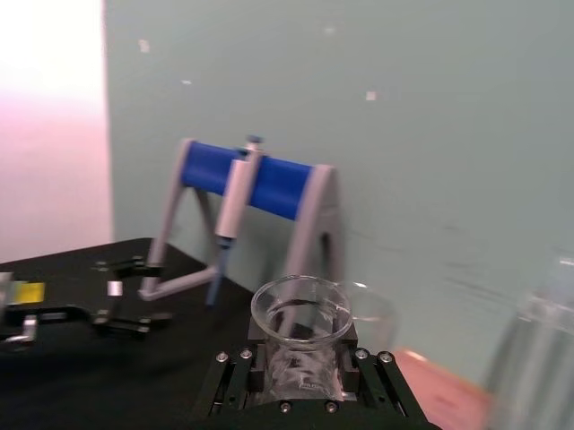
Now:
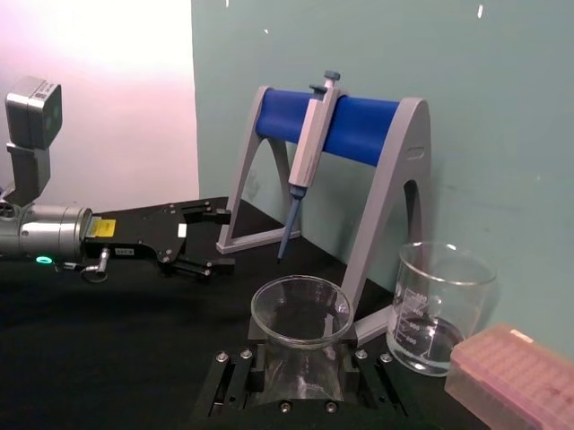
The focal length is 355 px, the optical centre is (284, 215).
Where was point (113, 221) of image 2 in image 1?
[40, 285]
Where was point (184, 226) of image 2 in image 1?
[116, 283]
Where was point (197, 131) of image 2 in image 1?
[111, 170]
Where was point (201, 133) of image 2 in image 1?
[115, 173]
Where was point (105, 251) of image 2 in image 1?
[32, 318]
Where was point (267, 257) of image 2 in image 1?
[196, 301]
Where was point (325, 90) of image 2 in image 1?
[249, 153]
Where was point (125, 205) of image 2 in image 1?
[27, 254]
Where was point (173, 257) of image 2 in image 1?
[109, 317]
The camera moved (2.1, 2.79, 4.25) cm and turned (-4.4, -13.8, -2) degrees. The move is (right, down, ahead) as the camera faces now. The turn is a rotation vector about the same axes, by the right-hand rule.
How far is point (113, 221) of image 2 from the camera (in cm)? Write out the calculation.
In image 1: (40, 285)
Lens distortion: small
Without the rotation = (40, 285) rotated by (4.4, 13.8, 2) degrees = (150, 244)
Parallax in x = 150 - 113 = 37 px
Pixels from centre = 150 - 284 = -134 px
Depth = (focal length × move right - pixels from centre × move ahead) / parallax = (355 × 2.1 - (-134) × 4.25) / 37 = (745.5 - (-569.5)) / 37 = 1315 / 37 = 35.5 cm
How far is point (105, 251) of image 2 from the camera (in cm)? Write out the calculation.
In image 1: (32, 318)
Lens distortion: small
Without the rotation = (32, 318) rotated by (4.4, 13.8, 2) degrees = (144, 272)
Parallax in x = 144 - 105 = 39 px
Pixels from centre = 144 - 284 = -140 px
Depth = (focal length × move right - pixels from centre × move ahead) / parallax = (355 × 2.1 - (-140) × 4.25) / 39 = (745.5 - (-595)) / 39 = 1340.5 / 39 = 34.4 cm
